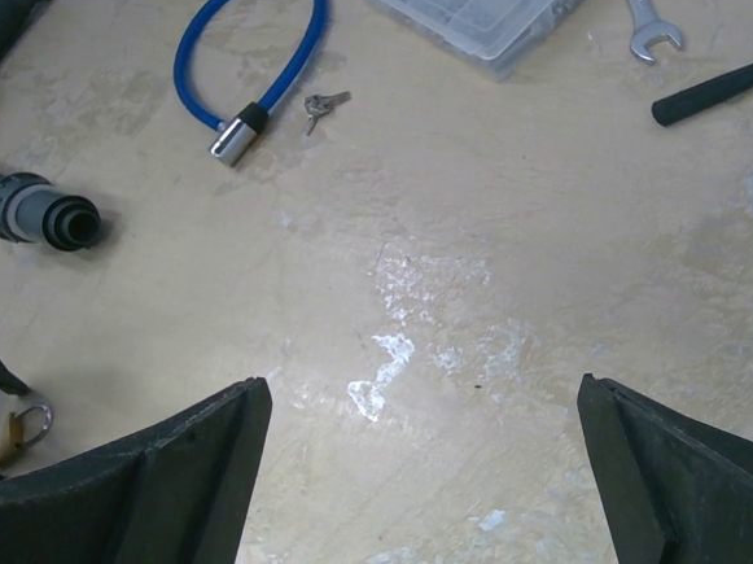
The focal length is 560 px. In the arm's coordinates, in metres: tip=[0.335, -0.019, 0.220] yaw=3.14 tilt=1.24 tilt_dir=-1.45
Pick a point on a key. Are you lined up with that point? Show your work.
Key: pixel (320, 104)
Going straight down, the gripper lands at: (549, 480)
Gap right in the picture ≈ -0.162 m
Gap up in the picture ≈ 0.315 m
Picture right, in the arm's axes = (cos(yaw), sin(yaw)) = (cos(3.14), sin(3.14)) = (-1.000, 0.002)
Picture up, in the arm's axes = (-sin(yaw), cos(yaw)) = (-0.002, -1.000)
Move = gap right × picture right + gap up × picture up = -0.162 × (-1.000, 0.002) + 0.315 × (-0.002, -1.000) = (0.161, -0.315) m
Goal = tip + move = (0.335, -0.019) + (0.161, -0.315) = (0.496, -0.334) m
Distance to move = √(0.161² + (-0.315)²) = 0.354 m
Lined up (within 0.02 m)? 0.354 ≥ 0.02, so no
